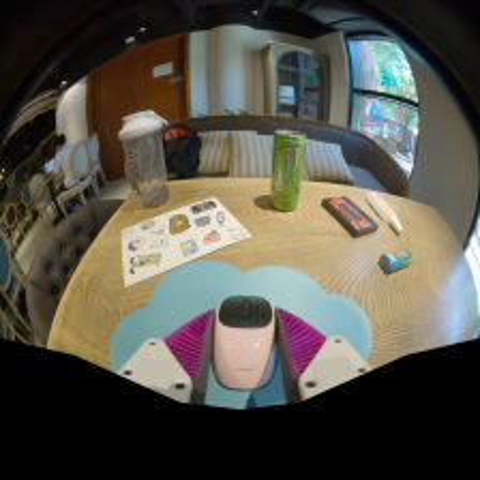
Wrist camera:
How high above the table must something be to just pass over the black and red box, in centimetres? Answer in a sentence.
It reaches 1.5 cm.

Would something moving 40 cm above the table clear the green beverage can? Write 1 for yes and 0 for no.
1

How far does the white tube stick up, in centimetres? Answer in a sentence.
Its top is 2.3 cm up.

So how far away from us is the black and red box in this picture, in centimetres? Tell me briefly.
31.2 cm, roughly.

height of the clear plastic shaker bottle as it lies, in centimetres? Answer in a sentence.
Its top is 20.3 cm up.

